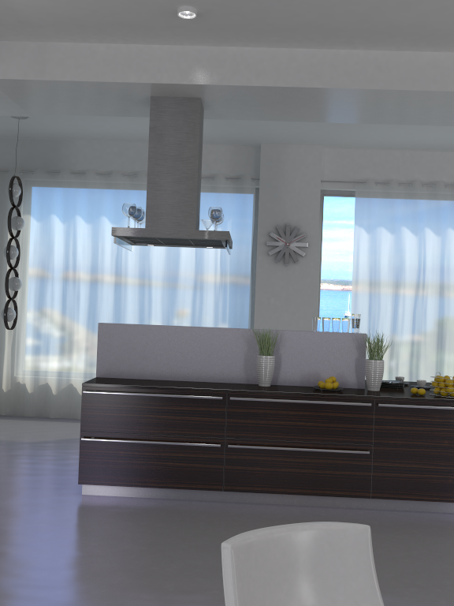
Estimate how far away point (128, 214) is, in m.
5.918
